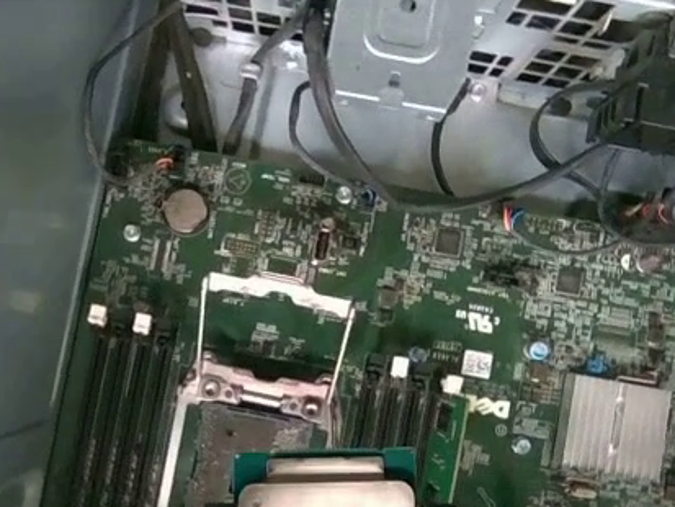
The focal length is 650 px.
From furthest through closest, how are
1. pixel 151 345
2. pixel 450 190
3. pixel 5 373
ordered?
pixel 450 190
pixel 151 345
pixel 5 373

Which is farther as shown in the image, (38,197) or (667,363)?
(667,363)

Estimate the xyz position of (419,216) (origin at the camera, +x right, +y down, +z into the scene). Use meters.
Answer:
(0.038, -0.017, 0.308)

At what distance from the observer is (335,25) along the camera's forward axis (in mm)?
229

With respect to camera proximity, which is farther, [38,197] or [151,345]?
[151,345]

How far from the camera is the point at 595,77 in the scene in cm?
29.9

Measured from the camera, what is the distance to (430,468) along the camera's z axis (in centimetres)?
28.9

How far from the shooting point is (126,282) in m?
0.30

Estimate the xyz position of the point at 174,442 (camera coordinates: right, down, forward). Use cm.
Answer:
(-7.4, 8.6, 28.8)

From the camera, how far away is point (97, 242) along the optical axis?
29.8 centimetres

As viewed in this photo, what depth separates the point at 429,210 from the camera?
299 millimetres

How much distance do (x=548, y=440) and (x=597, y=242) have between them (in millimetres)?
94

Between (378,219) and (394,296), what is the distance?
0.04 m

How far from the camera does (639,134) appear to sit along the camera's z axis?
9.85 inches

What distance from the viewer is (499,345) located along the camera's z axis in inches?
11.93

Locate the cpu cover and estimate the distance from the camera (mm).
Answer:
(283, 285), 300 mm

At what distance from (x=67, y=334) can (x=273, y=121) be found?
14.1cm

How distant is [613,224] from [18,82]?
0.829ft
